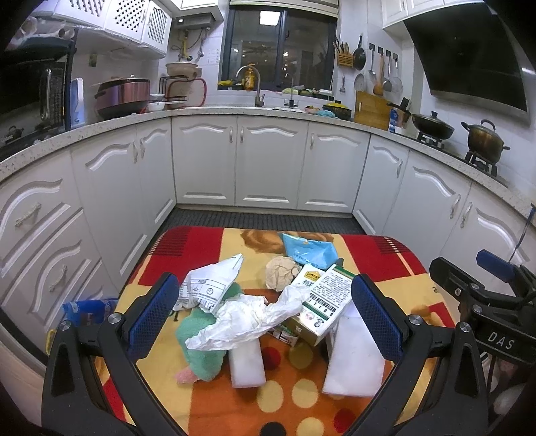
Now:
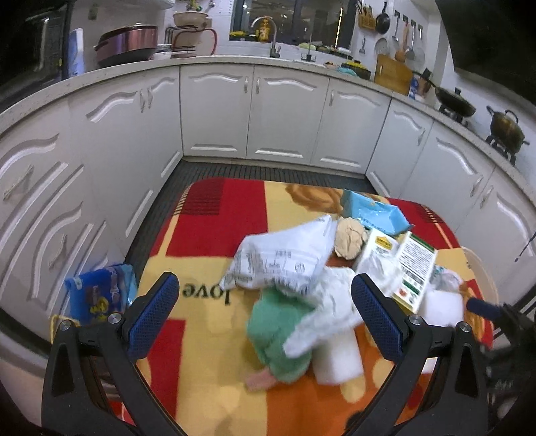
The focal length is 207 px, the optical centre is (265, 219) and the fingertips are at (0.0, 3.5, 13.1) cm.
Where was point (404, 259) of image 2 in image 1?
[318, 289]
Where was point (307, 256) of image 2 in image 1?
[216, 283]
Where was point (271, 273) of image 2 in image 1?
[193, 296]
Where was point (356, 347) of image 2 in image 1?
[259, 359]
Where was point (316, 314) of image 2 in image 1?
[216, 325]
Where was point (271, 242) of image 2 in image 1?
[198, 274]
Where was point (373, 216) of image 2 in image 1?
[308, 254]
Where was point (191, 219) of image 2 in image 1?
[160, 259]
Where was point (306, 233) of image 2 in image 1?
[219, 267]
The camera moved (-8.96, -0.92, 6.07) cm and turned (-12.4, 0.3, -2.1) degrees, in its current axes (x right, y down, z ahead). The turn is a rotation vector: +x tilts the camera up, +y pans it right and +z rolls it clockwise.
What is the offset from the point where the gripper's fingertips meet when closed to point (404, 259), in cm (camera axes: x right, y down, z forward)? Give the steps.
Match in image 1: (318, 289)
Lens distortion: too large to triangulate
Depth ~ 18.4 cm
Right of the camera ~ 15.0 cm
Down from the camera ~ 4.3 cm
From the fingertips = (right, down, depth) - fingertips = (15.0, 4.3, 18.4) - (0.0, 3.5, 13.1) = (15.0, 0.8, 5.3) cm
Between the fingers? no
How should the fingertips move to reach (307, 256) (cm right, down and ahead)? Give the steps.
Match in image 1: (216, 283)
Lens distortion: small
Corrected for the turn = (216, 283) rotated by (12.4, -0.3, 2.1) degrees = (215, 235)
Parallax in x = 215 - 307 = -92 px
Pixels from centre = 215 - 265 = -50 px
Depth = (focal length * move right - pixels from centre * move ahead) / parallax = (207 * (-8.96) - (-50) * 6.07) / (-92) = (-1854.72 - (-303.5)) / (-92) = -1551.22 / (-92) = 16.9 cm
Right of the camera = (x - centre x) * depth / focal length = (307 - 265) * 16.9 / 207 = 3.4 cm
Down from the camera = (y - centre y) * depth / focal length = (256 - 219) * 16.9 / 207 = 3.0 cm
From the fingertips = (right, down, depth) - fingertips = (3.4, 3.0, 16.9) - (0.0, 3.5, 13.1) = (3.4, -0.5, 3.8) cm
Between the fingers? no
